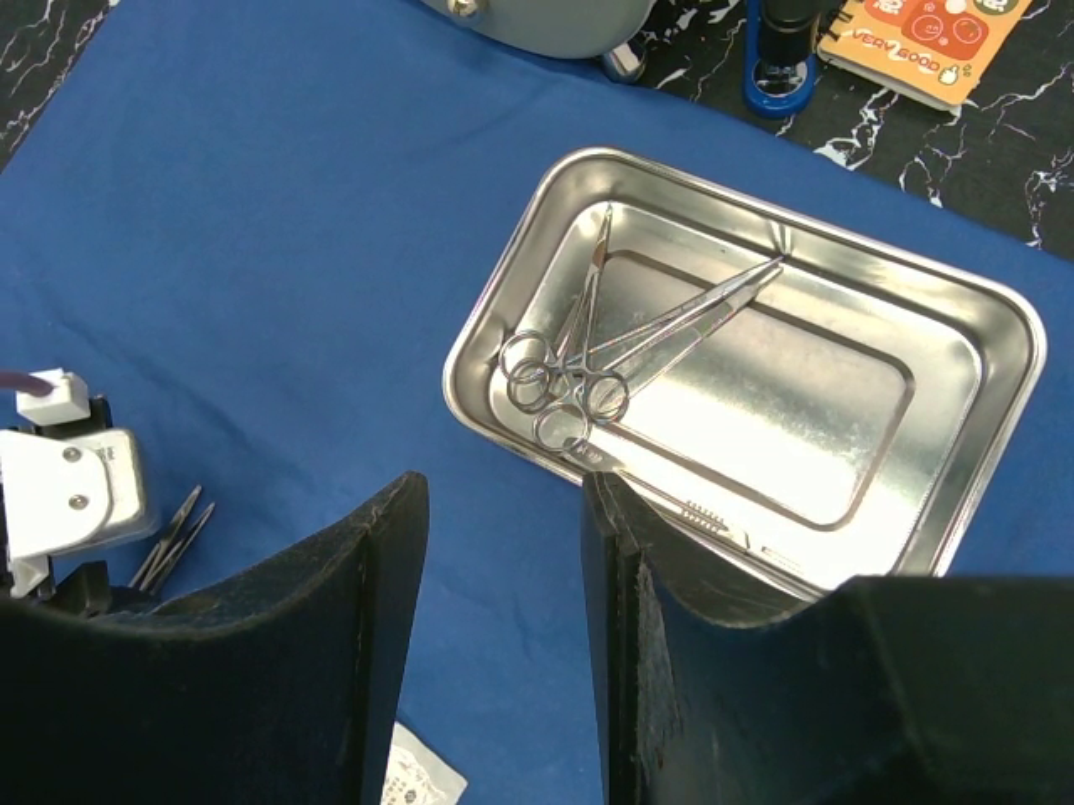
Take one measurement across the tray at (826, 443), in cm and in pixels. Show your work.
Real span ≈ 23.8 cm
Opposite edges: (505, 253), (987, 482)
Span in pixels = sqrt((987 - 505)^2 + (482 - 253)^2) = 534 px
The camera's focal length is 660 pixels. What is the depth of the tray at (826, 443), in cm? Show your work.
Distance from the camera = focal length * real span / span in pixels = 660 * 23.8 / 534 = 29.4 cm
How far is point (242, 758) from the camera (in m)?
0.060
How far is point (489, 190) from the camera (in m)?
0.392
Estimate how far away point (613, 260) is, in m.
0.366
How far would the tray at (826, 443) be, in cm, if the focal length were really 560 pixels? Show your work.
Distance from the camera = focal length * real span / span in pixels = 560 * 23.8 / 534 = 25.0 cm
